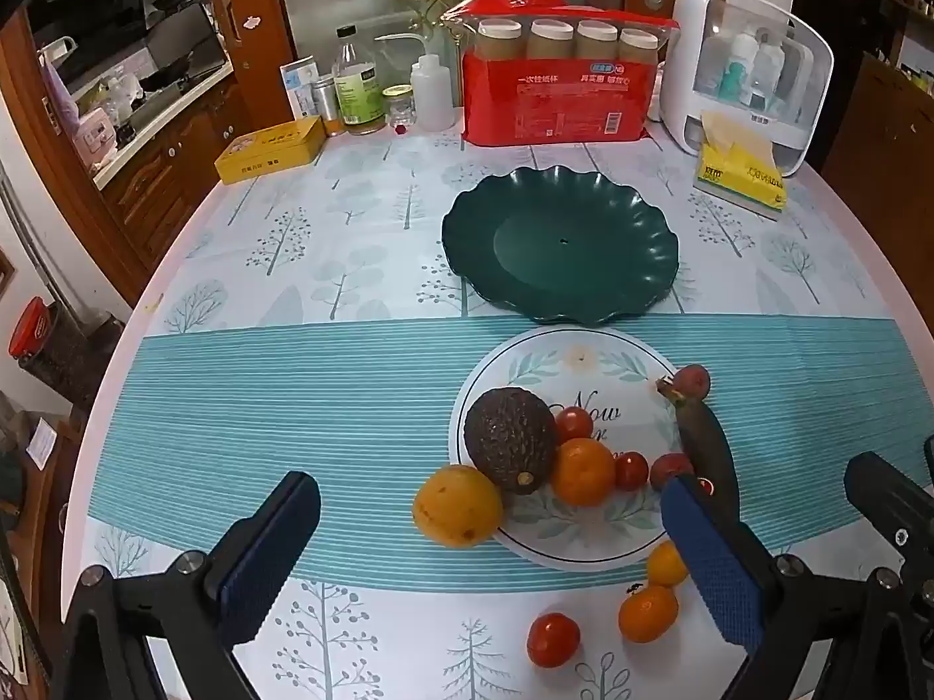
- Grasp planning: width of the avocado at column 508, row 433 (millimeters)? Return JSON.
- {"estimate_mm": 57}
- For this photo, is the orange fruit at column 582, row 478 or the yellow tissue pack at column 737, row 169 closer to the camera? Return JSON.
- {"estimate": "orange fruit"}
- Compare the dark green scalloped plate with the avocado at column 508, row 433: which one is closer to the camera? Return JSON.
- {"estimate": "avocado"}
